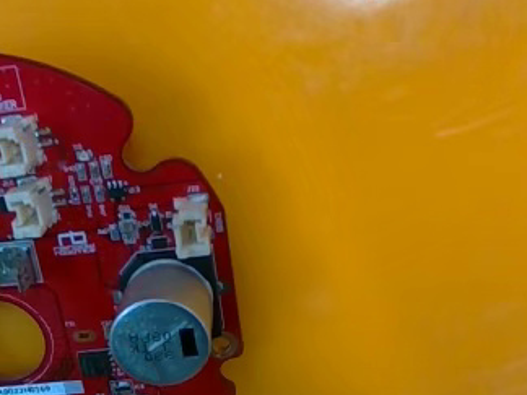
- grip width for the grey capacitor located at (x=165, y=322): 1.6 centimeters
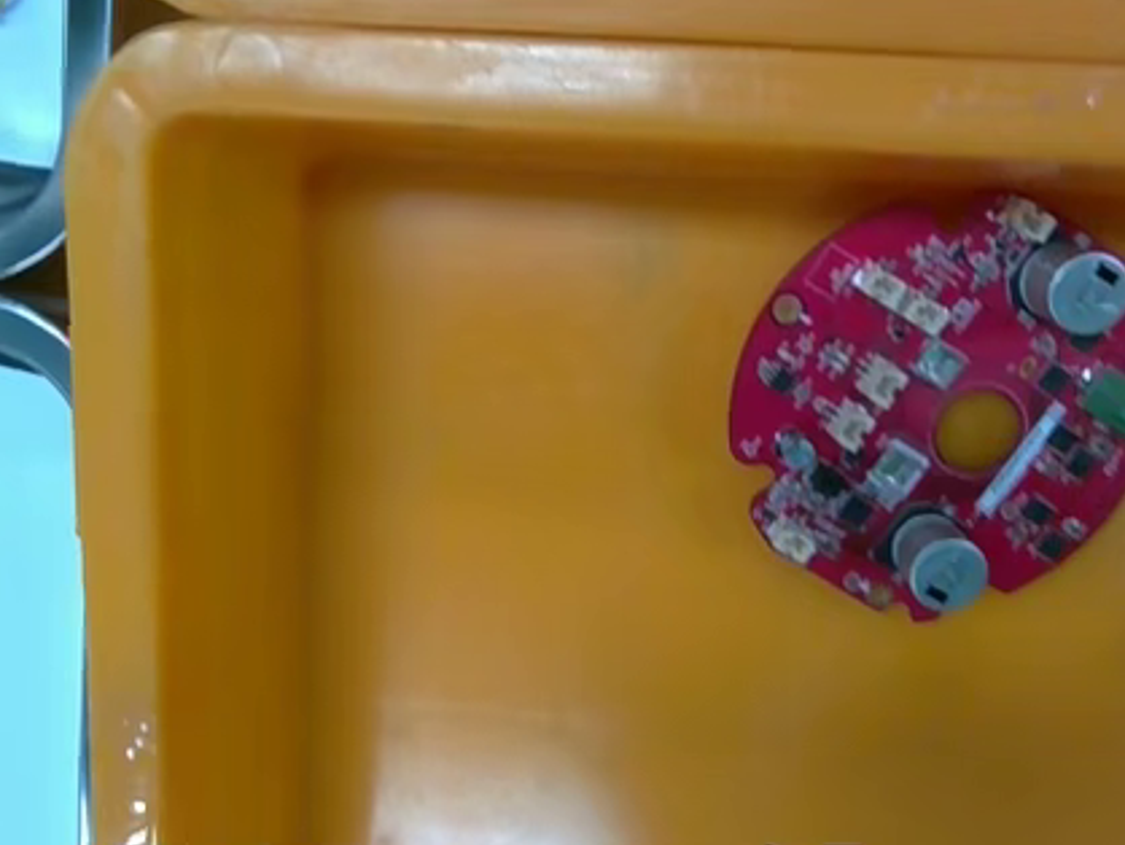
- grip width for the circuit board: 8.7 centimeters
